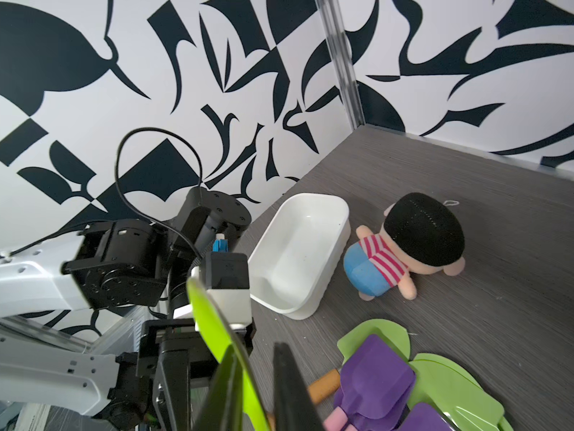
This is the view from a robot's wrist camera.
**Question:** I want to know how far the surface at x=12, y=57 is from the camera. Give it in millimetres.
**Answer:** around 364 millimetres

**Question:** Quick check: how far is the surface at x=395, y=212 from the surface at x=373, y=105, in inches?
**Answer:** around 16.1 inches

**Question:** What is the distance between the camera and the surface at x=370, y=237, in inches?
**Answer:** around 16.4 inches

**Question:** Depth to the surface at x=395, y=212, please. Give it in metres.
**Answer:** around 0.398 metres

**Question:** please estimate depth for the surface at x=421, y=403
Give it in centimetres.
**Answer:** around 29.7 centimetres

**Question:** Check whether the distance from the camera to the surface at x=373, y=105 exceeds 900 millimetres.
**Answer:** no

